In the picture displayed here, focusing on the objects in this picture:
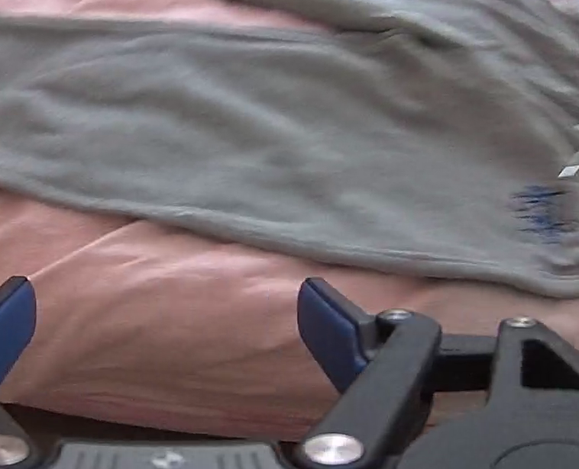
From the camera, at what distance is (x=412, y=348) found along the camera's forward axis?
0.314 ft

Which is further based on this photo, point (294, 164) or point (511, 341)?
point (294, 164)

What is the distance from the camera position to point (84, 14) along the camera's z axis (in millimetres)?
509

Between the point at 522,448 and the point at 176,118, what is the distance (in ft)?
1.42

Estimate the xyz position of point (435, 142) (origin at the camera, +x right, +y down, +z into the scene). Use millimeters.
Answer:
(136, -79, 509)

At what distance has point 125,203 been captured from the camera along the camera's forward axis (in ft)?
1.33

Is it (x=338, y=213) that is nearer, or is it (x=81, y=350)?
(x=81, y=350)

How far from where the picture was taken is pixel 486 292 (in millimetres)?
444

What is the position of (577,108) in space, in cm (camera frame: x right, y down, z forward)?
(31.8, -12.1, 55.5)

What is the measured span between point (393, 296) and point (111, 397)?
0.790 ft

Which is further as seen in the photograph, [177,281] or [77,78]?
[77,78]

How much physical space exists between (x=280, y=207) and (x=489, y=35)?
0.34 m

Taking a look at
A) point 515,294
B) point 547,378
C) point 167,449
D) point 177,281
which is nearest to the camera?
point 167,449

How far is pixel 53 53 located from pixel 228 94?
0.17 metres

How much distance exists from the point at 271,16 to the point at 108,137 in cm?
22.4

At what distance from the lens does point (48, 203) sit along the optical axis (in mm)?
398

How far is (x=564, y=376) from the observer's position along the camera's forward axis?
0.09m

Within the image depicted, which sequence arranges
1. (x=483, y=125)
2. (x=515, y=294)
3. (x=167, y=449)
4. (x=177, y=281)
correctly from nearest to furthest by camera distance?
(x=167, y=449)
(x=177, y=281)
(x=515, y=294)
(x=483, y=125)

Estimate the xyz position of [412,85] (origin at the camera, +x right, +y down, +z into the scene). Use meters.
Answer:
(0.121, -0.138, 0.527)

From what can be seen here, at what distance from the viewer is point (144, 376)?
0.42 metres

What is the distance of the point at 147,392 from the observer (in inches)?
17.36

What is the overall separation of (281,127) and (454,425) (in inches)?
16.74

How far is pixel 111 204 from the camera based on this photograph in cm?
40.4
